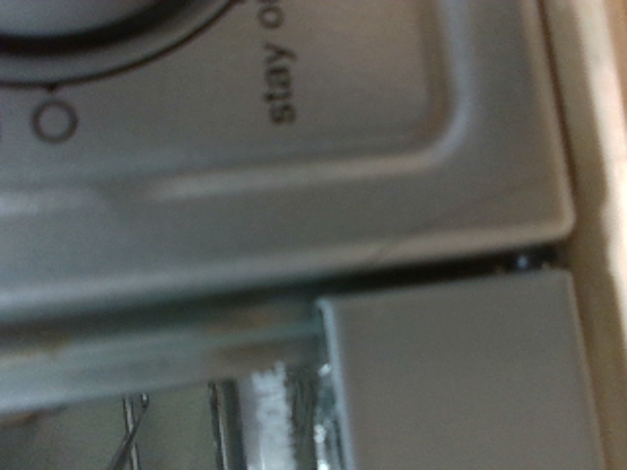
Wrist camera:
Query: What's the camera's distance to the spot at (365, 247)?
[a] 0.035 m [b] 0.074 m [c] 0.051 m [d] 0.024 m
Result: [c] 0.051 m
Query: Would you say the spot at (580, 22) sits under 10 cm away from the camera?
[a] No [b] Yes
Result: [b] Yes
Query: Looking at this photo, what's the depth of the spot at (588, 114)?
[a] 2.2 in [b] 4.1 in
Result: [a] 2.2 in
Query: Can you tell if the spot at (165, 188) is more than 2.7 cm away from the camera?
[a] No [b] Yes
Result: [b] Yes
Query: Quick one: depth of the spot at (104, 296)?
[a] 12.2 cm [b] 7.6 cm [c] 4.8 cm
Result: [c] 4.8 cm
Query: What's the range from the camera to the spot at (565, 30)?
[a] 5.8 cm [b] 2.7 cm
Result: [a] 5.8 cm
